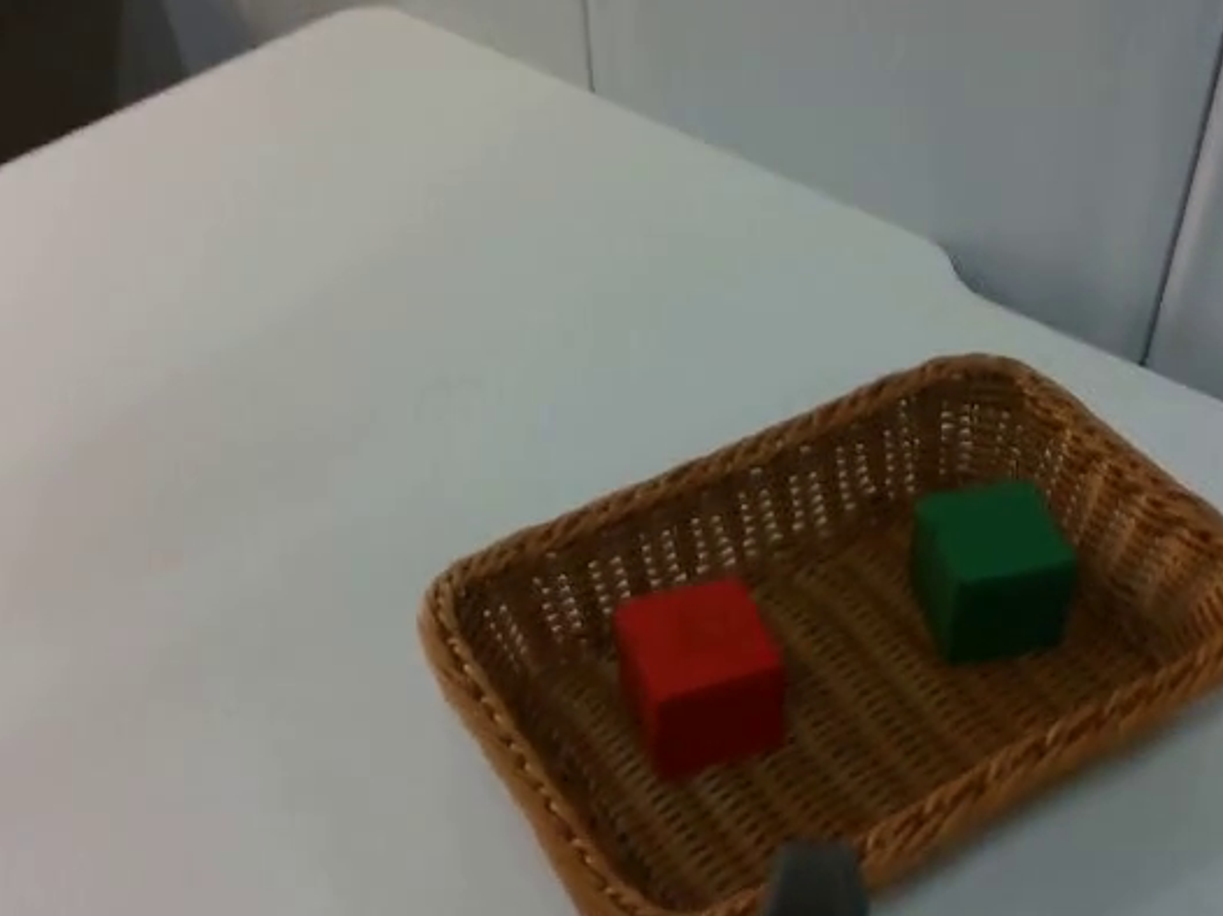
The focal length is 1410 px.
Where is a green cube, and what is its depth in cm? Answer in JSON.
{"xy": [991, 556], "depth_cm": 54.4}
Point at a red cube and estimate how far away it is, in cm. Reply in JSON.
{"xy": [698, 654], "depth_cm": 50.8}
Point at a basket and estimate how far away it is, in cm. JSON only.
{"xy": [910, 749], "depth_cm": 54.4}
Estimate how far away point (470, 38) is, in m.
0.965
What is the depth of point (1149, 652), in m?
0.574
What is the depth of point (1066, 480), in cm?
60.6
